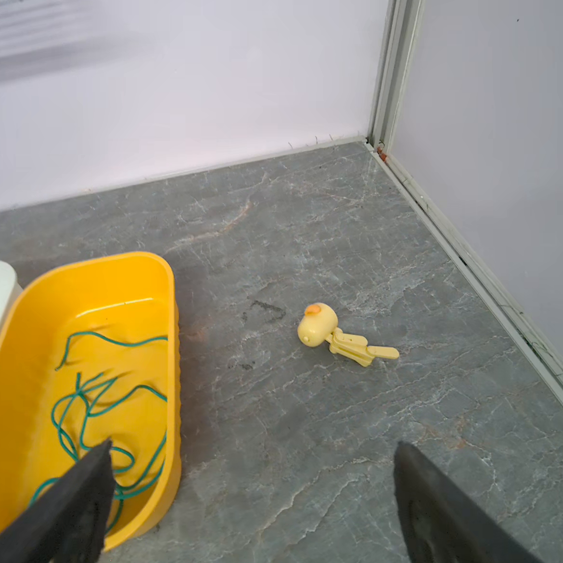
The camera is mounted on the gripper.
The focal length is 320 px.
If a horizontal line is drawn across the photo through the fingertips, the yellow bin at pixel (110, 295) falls above it.
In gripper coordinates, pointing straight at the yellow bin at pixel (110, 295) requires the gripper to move down.
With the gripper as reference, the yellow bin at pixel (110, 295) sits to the left.
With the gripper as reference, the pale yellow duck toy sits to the right.
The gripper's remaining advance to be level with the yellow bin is 0.27 m.
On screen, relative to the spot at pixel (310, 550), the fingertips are higher.
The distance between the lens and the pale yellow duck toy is 0.31 m.
